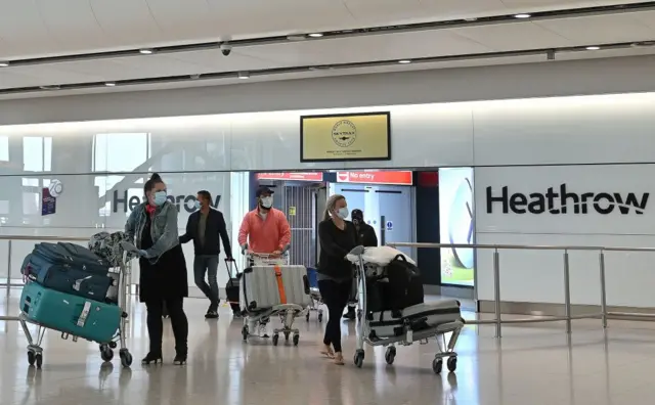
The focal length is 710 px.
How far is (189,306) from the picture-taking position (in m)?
11.4

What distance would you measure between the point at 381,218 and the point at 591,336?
6076 mm

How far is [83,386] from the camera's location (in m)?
5.24

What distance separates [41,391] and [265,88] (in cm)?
787

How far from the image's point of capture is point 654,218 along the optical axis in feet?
33.3

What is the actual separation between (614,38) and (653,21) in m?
0.75

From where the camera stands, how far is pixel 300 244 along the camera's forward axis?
13336 millimetres

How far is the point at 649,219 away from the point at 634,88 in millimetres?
1898

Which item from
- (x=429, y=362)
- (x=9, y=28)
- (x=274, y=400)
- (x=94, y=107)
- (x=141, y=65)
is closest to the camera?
(x=274, y=400)

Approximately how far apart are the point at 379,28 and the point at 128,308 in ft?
15.2

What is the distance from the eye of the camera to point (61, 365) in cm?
610

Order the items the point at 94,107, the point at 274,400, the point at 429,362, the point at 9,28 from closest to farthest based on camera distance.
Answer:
the point at 274,400, the point at 429,362, the point at 9,28, the point at 94,107

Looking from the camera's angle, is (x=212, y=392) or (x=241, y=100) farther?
(x=241, y=100)

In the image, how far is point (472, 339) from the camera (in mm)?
8008

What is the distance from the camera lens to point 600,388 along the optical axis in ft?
17.4

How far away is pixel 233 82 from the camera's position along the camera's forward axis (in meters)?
12.1

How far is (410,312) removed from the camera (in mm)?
5949

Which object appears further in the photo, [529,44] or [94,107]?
[94,107]

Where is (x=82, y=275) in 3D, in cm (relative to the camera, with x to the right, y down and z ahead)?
(-203, 61, 584)

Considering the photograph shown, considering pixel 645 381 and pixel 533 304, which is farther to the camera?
pixel 533 304

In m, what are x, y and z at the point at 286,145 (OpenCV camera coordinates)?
(-0.72, -0.98, 12.19)

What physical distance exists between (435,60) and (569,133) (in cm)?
234

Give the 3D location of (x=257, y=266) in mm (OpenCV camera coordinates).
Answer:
(-740, 675, 7453)
